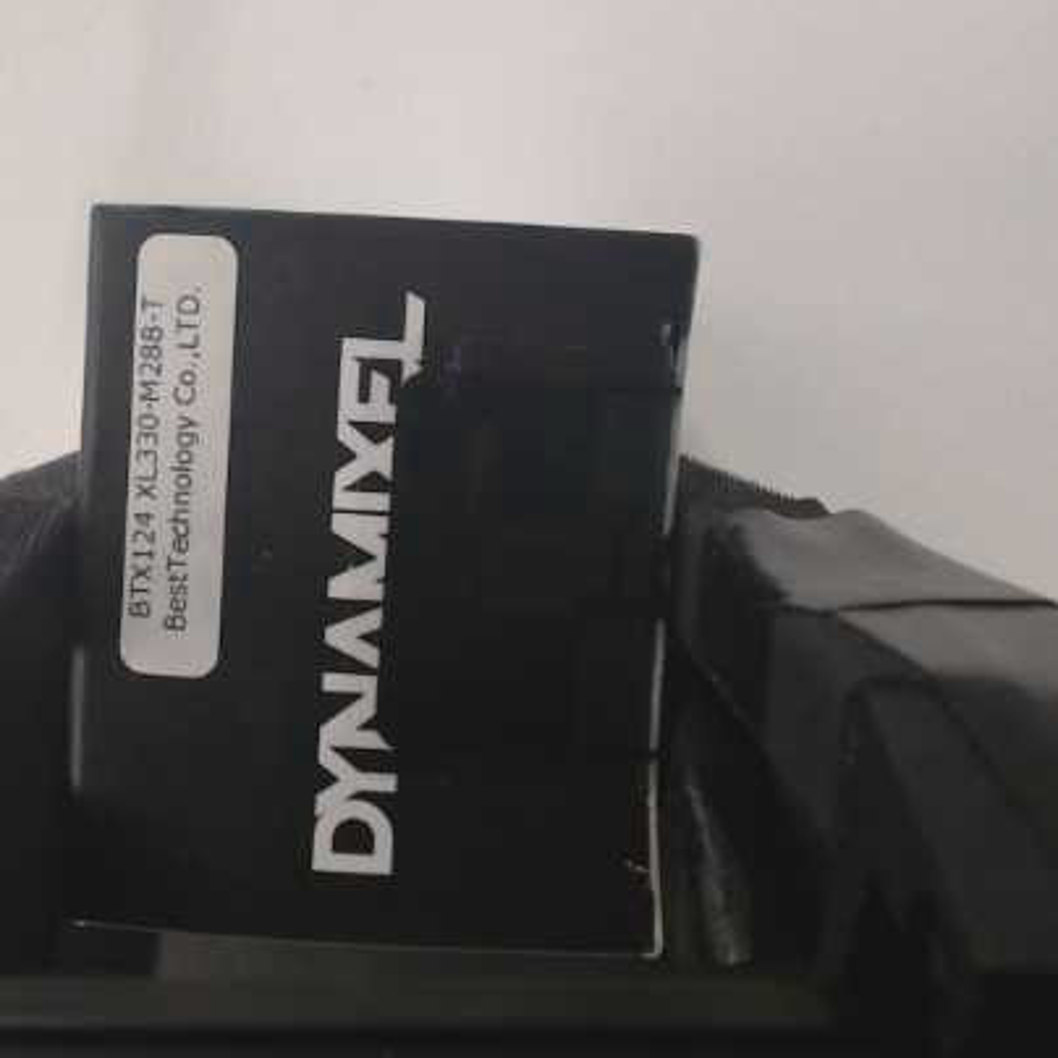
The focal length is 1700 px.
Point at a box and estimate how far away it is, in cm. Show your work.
Location: (378, 467)
Endpoints: (358, 938), (395, 219)
Span in the image = √((395 - 358)² + (938 - 219)²) = 720 px
Physical span ≈ 5.6 cm
Distance = focal length · physical span / span in the image = 1700 · 5.6 / 720 = 13.2 cm
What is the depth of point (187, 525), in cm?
13.4
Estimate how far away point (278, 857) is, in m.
0.134
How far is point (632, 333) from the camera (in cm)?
13.1
